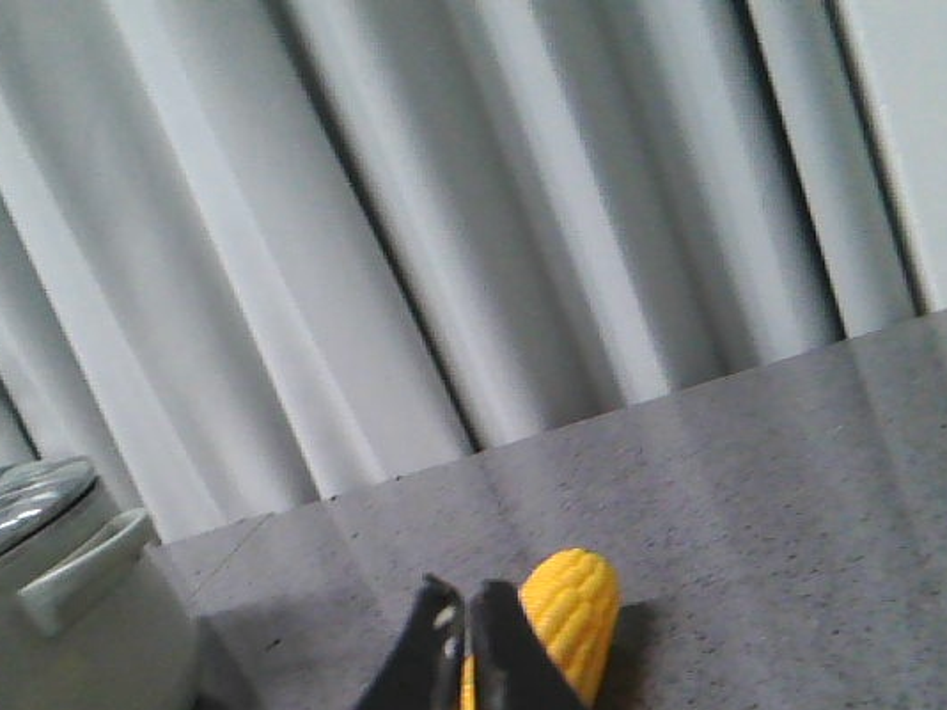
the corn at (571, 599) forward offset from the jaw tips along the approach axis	203 mm.
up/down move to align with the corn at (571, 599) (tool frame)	125 mm down.
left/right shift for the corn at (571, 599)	47 mm right.
